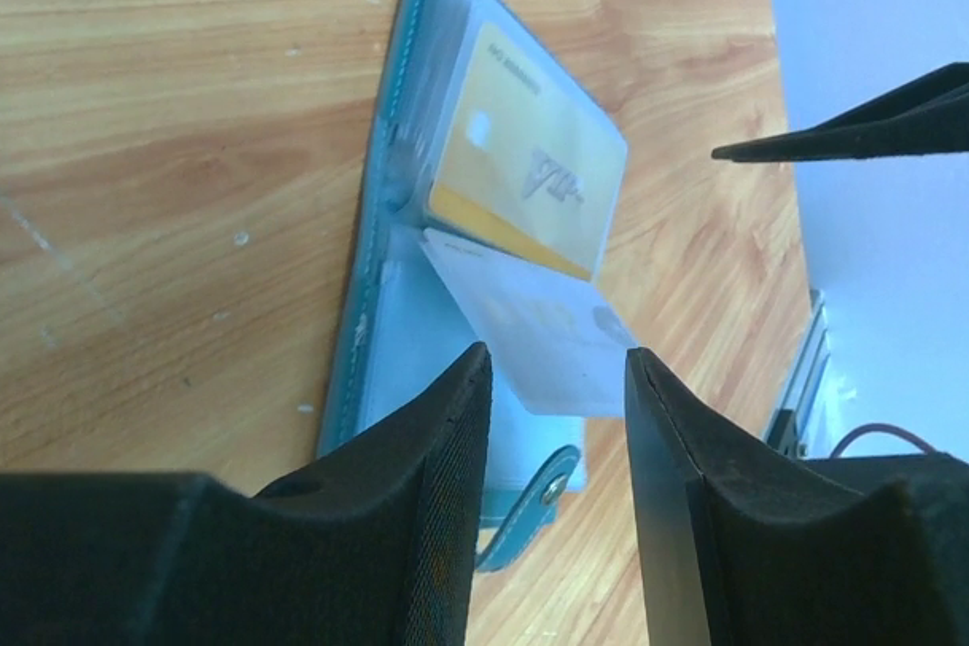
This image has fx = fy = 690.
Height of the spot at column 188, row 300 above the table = 0.000 m
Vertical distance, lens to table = 0.129 m
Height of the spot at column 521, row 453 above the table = 0.018 m
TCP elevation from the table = 0.053 m
